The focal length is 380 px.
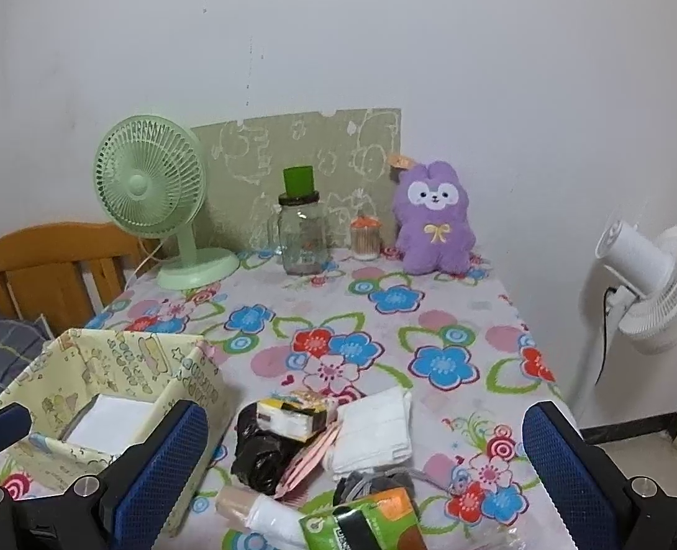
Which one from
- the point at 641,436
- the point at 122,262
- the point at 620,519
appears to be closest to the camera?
the point at 620,519

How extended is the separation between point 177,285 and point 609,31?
1031 mm

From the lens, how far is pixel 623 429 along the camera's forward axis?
957 mm

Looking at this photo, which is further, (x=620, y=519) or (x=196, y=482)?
(x=196, y=482)

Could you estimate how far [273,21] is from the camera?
629 mm

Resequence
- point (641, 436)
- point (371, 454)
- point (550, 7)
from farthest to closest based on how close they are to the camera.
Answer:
point (641, 436) > point (550, 7) > point (371, 454)

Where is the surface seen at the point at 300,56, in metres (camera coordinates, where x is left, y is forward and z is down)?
(0.080, 0.657, -0.424)

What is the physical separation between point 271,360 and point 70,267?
0.789m

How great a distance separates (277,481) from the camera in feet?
0.883

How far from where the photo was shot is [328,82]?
2.211 ft

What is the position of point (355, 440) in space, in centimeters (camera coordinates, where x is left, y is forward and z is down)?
(-1.2, 28.6, 13.2)

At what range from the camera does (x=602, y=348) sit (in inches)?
26.57

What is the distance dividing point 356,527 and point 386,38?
0.746 metres

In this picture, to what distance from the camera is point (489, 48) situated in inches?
23.87

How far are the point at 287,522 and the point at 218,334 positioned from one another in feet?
1.067

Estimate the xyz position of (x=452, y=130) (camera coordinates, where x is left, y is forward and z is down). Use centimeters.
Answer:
(-21.7, 68.5, -28.5)

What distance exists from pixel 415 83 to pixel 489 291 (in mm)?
413

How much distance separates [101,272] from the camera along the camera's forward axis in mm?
861

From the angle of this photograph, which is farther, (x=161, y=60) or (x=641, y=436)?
(x=641, y=436)

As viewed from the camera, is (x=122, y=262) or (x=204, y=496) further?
(x=122, y=262)

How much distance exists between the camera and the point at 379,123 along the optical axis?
698 millimetres

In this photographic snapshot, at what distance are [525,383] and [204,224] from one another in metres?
0.714

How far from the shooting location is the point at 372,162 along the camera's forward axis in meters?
0.731
